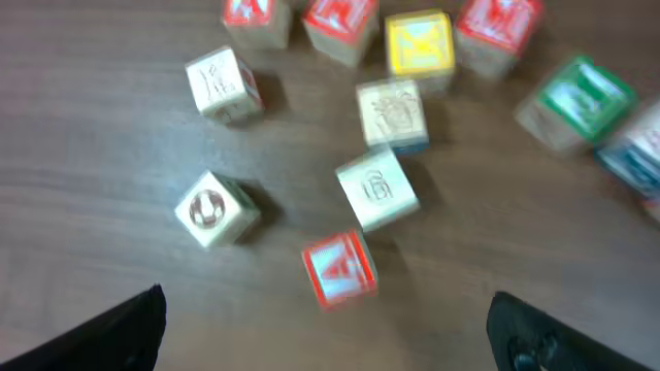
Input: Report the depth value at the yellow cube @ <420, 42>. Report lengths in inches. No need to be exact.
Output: ~7 inches
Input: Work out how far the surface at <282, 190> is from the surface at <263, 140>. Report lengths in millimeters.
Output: ~35 millimeters
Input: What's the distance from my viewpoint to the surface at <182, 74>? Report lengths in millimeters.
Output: ~232 millimeters
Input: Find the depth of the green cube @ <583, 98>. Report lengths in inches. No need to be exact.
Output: ~6 inches
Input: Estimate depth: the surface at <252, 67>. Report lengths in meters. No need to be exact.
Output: ~0.22 meters
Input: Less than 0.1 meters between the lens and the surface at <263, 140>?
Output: nope
